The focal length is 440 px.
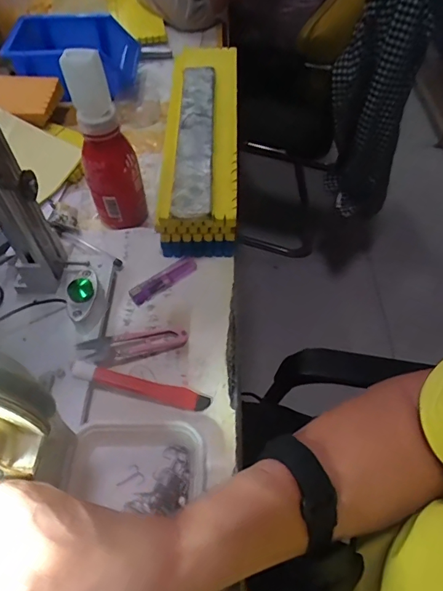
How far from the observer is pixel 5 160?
0.354 meters

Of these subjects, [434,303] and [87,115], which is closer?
[87,115]

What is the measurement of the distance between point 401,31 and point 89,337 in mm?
864

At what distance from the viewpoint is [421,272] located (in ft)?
5.491

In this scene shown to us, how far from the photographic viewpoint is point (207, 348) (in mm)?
438

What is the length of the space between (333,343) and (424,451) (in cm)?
125.1

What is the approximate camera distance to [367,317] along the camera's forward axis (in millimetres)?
1485

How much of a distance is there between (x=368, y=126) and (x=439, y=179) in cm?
52.7

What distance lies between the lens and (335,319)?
4.993 feet

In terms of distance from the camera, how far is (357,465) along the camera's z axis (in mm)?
300

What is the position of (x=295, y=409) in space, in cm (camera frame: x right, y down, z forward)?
(10.5, 16.2, 62.4)

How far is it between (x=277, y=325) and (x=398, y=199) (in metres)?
0.594

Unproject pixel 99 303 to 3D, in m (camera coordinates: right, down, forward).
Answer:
(-0.122, 0.008, 0.436)

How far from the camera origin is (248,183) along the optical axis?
1.508 meters

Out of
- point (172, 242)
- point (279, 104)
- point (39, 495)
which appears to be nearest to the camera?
point (39, 495)

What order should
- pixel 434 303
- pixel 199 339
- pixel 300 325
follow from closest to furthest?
pixel 199 339, pixel 300 325, pixel 434 303

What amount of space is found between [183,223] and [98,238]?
4.90 inches

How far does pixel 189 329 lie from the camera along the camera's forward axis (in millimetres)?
453

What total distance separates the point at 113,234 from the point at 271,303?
106.0 centimetres

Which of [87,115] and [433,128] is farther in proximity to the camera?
[433,128]

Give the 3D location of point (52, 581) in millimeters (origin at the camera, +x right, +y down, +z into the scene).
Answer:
(-74, 126, 193)

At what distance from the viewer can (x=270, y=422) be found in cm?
64.3

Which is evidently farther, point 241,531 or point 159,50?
point 159,50
